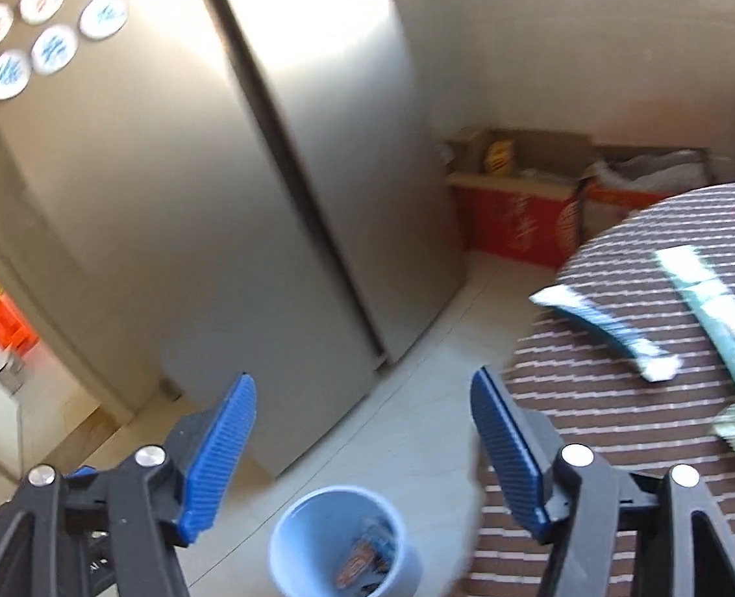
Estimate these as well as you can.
The distance between the lens and pixel column 330, row 208 is 0.863 m.
The camera sees pixel column 186, row 76 at a depth of 0.556 m.
The camera is separated from pixel column 527, row 56 by 1.021 m.
The vector from pixel column 330, row 208 to pixel column 284, row 523 has a length of 0.659 m.
The camera sees pixel column 284, row 523 at a depth of 0.650 m.
Seen from the camera, pixel column 377, row 28 lies further off than pixel column 497, row 570 by about 0.651 m.
